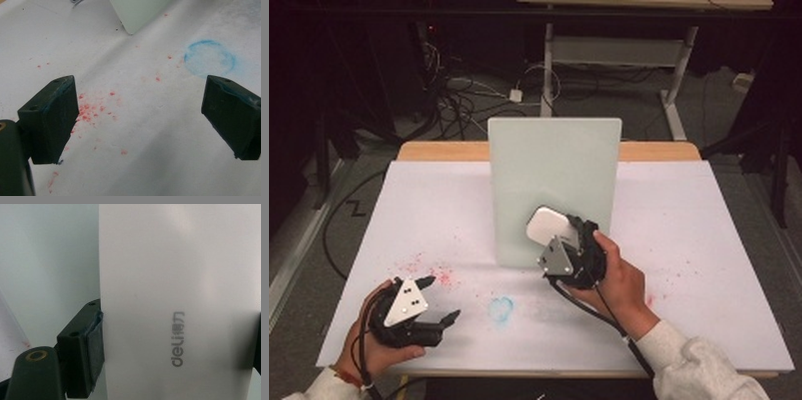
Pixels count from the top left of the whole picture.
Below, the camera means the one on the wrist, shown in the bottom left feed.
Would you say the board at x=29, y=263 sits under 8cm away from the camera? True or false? False
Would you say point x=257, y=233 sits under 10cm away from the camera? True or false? True
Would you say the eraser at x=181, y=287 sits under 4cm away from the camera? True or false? False
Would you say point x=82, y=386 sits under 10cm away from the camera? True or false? True
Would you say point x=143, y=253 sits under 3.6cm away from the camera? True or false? False
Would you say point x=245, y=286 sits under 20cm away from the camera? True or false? True
